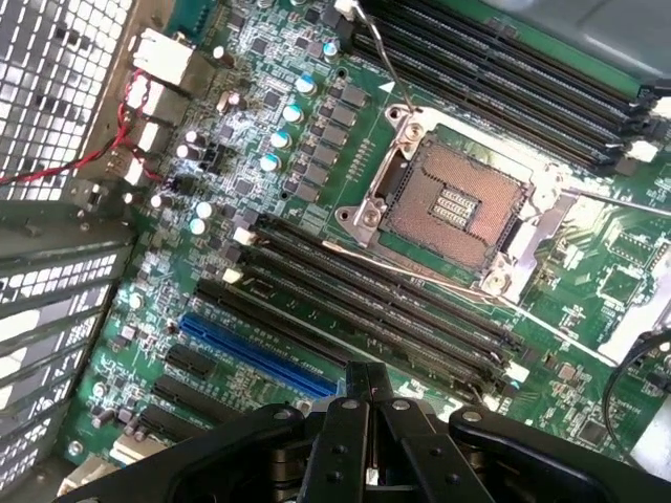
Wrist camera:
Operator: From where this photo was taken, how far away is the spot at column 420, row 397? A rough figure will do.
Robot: 22 cm.
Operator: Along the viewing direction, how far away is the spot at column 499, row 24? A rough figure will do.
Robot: 19 cm.
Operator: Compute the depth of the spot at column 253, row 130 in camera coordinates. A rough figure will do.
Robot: 21 cm.
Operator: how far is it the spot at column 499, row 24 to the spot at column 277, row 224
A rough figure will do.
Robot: 14 cm.
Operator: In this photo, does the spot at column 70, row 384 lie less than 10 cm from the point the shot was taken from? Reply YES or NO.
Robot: NO.
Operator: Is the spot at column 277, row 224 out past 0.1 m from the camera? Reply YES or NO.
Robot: YES.
